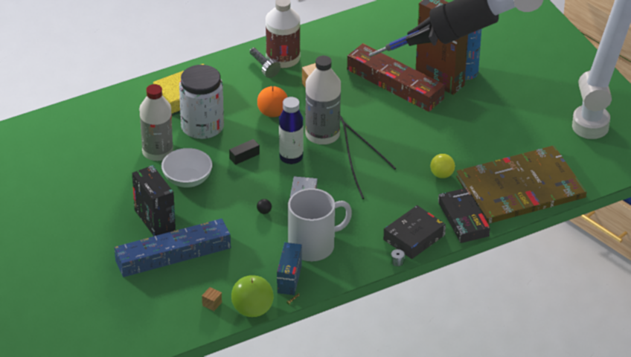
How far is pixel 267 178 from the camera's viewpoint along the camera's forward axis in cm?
408.9

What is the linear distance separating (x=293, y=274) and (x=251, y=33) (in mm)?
1944

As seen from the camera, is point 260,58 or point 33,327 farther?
point 260,58

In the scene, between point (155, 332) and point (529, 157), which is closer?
point (155, 332)

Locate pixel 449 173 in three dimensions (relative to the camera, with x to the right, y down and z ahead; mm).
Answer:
(252, -9, 4070)

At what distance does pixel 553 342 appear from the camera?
4.875 m

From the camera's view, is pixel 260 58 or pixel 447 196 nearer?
pixel 447 196

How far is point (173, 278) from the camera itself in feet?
12.769

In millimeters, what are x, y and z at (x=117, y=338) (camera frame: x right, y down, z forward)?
(-348, 281, 3782)

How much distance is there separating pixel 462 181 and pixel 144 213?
604 mm

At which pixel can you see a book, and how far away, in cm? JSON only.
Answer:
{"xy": [521, 184], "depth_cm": 406.1}

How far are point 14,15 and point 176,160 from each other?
176.3cm

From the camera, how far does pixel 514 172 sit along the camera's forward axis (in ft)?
13.397

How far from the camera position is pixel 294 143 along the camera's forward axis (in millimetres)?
4083

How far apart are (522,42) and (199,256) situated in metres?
0.890

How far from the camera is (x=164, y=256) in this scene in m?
3.899

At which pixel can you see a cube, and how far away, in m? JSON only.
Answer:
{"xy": [211, 299], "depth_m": 3.819}

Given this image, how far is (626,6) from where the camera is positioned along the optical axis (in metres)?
3.976

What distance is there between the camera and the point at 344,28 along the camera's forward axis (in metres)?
4.424
